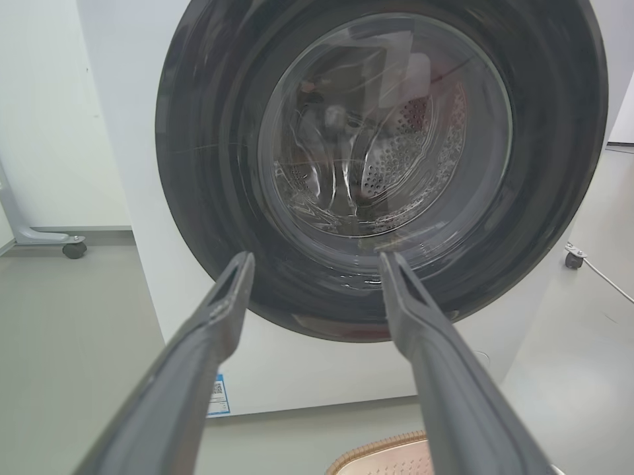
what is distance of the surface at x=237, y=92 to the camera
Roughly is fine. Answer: 32 cm.
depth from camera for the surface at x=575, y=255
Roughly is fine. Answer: 111 cm.
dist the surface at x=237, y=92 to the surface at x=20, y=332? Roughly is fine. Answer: 76 cm.
